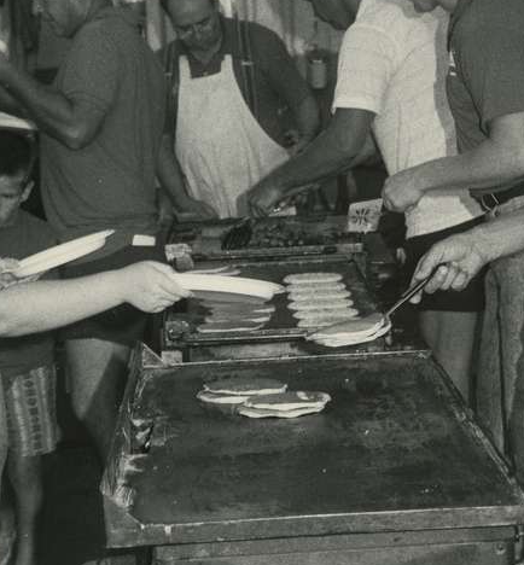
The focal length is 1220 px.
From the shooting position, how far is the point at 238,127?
476 centimetres

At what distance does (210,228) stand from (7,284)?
1.88 metres

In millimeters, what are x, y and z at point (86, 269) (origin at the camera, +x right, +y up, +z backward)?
(-524, 38, -3649)

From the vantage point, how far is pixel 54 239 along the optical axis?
3.71m

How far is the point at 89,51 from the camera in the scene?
11.8ft

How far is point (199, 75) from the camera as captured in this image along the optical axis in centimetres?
474

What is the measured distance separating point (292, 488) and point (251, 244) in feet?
6.41

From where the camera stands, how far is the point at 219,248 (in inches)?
151

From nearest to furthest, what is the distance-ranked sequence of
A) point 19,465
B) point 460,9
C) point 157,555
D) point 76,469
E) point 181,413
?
1. point 157,555
2. point 181,413
3. point 460,9
4. point 19,465
5. point 76,469

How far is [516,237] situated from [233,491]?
96 centimetres

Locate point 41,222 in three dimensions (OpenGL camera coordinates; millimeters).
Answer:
(-675, 183, -3749)

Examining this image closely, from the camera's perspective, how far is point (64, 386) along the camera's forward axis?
515 centimetres

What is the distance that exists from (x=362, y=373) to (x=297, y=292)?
2.61ft

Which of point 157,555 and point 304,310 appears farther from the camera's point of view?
point 304,310

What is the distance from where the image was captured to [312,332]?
281 centimetres

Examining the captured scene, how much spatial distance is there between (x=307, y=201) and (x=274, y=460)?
3122 mm

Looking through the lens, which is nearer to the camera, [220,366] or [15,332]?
[15,332]

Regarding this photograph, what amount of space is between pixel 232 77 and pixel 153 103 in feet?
2.83

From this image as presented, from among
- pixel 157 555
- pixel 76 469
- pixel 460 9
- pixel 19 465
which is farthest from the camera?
pixel 76 469

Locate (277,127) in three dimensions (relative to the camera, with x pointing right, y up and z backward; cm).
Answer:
(6, 62, -484)

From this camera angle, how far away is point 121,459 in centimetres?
208

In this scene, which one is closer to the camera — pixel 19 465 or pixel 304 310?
pixel 304 310

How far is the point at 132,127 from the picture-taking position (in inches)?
147
